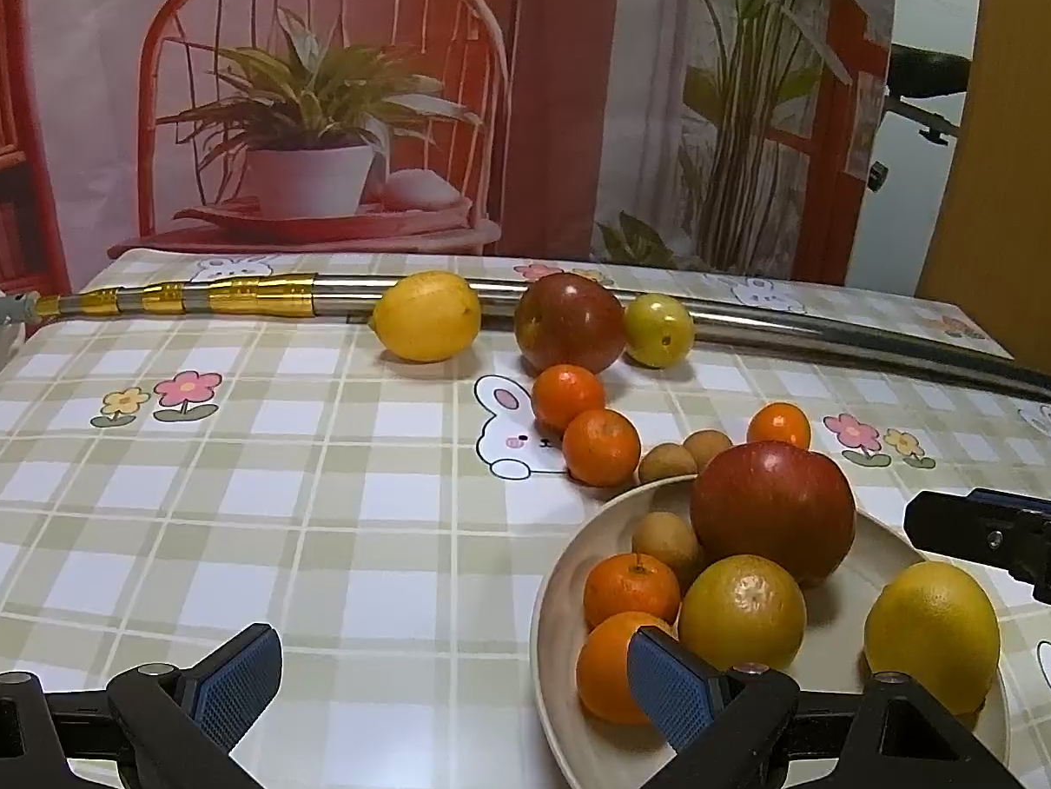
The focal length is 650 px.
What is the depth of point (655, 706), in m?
0.120
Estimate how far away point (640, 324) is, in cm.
37.7
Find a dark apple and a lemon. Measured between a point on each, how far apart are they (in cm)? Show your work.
Dark apple: pixel (567, 318), depth ≈ 34.6 cm
Lemon: pixel (427, 318), depth ≈ 35.6 cm
Difference across the image ≈ 7.7 cm
Depth difference = 35.6 − 34.6 = 1.0 cm
Distance = √(difference across the image² + depth difference²) = √(7.7² + 1.0²) = 7.8 cm
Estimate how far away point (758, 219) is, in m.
0.709
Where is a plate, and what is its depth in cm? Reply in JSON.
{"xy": [605, 761], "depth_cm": 18.9}
